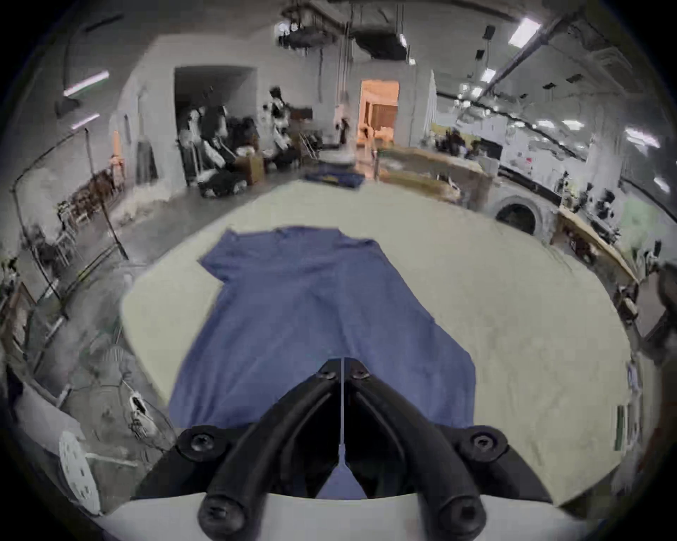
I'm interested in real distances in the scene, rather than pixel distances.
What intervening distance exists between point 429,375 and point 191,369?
358 millimetres

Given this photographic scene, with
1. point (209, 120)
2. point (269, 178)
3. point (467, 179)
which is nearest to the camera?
point (467, 179)

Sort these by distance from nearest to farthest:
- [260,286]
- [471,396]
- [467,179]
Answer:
[471,396]
[260,286]
[467,179]

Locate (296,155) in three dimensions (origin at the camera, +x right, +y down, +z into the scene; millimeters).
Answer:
(-746, -2042, 3136)

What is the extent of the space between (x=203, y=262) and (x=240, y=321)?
20.8 cm

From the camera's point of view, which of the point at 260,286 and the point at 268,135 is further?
the point at 268,135

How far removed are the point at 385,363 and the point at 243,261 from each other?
341 millimetres

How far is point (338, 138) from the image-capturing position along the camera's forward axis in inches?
119.06

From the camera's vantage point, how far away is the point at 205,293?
13.26 inches

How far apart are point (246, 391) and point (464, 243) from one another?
0.673 m

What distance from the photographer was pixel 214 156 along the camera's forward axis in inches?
74.71

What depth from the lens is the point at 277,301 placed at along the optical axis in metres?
0.338

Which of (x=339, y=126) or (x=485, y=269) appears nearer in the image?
(x=485, y=269)

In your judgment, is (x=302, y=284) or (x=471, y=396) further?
(x=302, y=284)

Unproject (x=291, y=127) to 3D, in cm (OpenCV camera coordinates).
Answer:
(-102.3, -309.6, 354.5)

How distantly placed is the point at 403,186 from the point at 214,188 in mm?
2147

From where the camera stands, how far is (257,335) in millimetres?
284

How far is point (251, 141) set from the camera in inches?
138.64

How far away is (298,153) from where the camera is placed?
3.152 m

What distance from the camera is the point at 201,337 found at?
0.865ft

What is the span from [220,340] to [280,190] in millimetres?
652

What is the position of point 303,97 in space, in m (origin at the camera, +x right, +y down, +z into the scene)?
(-0.943, -4.628, 3.981)

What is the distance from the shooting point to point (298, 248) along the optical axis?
45.1 centimetres
